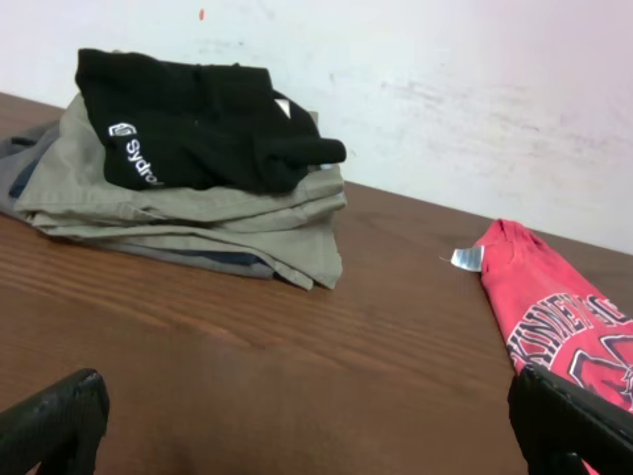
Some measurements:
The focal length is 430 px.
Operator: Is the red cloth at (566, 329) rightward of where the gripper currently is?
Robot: yes
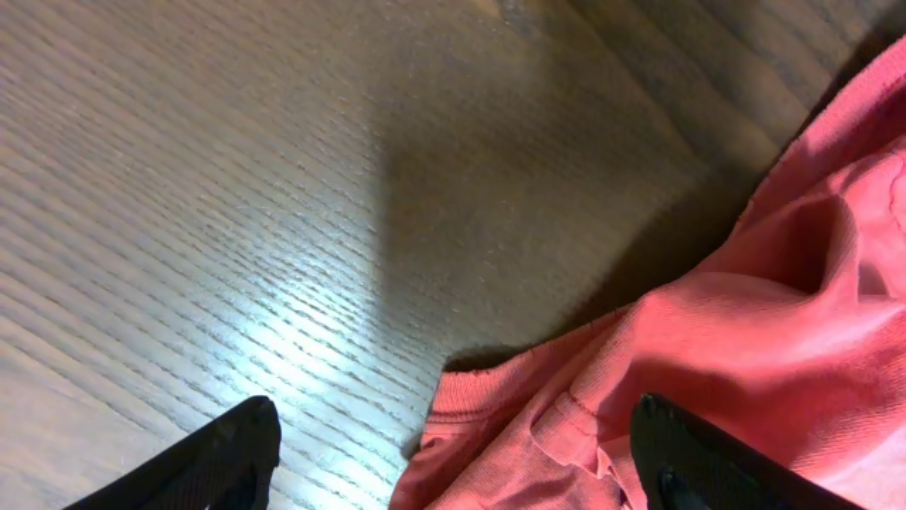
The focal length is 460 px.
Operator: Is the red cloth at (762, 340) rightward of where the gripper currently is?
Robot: yes
